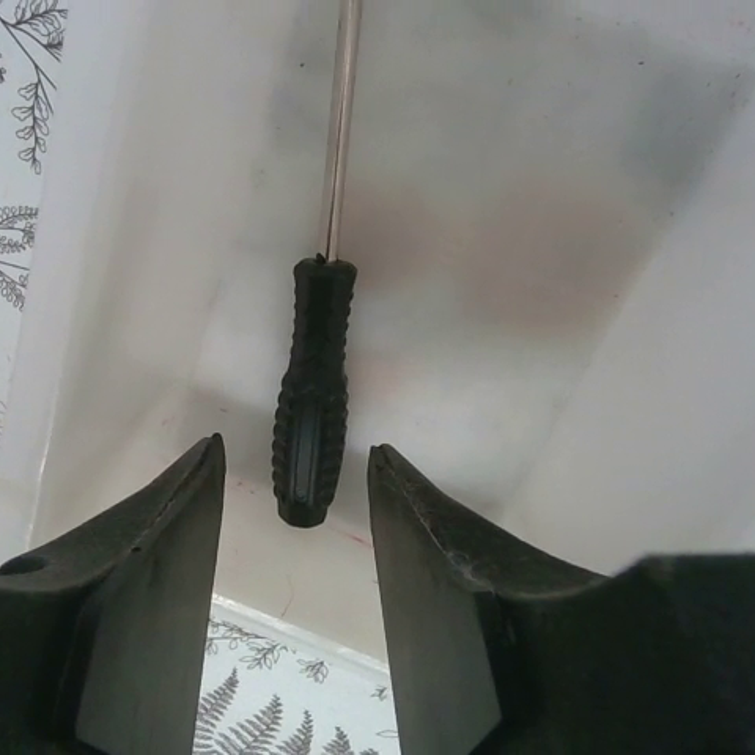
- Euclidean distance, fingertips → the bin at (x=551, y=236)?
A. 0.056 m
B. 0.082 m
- B
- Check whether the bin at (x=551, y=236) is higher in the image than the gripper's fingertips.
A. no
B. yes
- B
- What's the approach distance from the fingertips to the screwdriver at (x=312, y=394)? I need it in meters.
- 0.016 m.
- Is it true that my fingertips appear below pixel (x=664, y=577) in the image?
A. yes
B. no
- B
